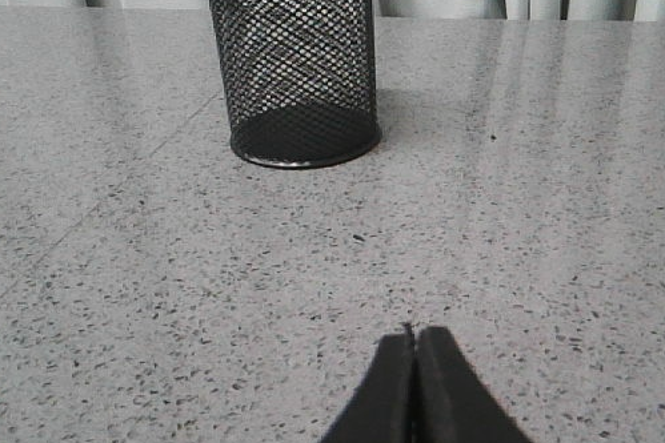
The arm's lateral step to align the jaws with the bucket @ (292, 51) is 5.7 centimetres left.
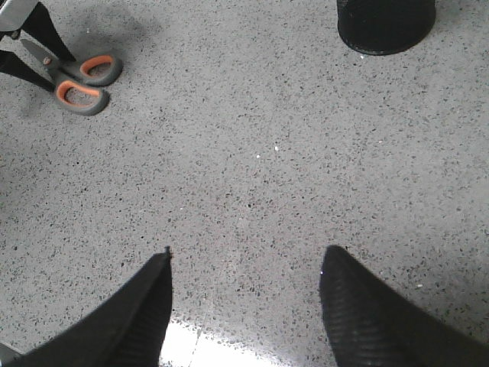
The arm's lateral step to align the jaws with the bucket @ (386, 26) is 12.1 centimetres right.
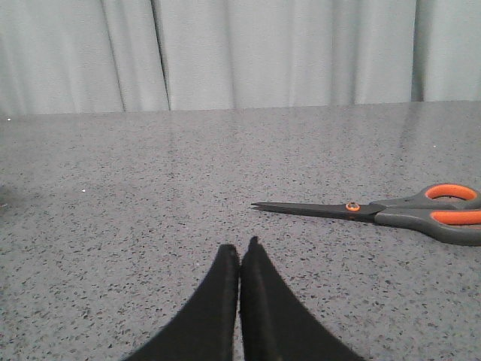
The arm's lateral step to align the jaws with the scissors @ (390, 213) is 11.6 centimetres right.
